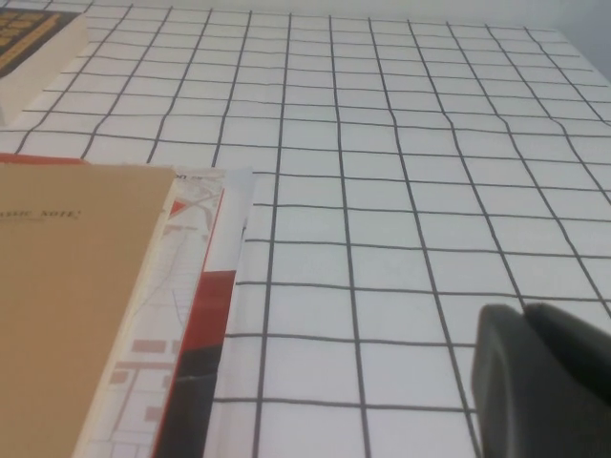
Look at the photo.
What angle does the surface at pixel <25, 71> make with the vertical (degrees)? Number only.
4

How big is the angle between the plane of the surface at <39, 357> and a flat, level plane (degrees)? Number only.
1

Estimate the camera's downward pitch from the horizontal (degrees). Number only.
38

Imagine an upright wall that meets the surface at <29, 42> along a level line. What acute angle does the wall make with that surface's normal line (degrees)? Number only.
8

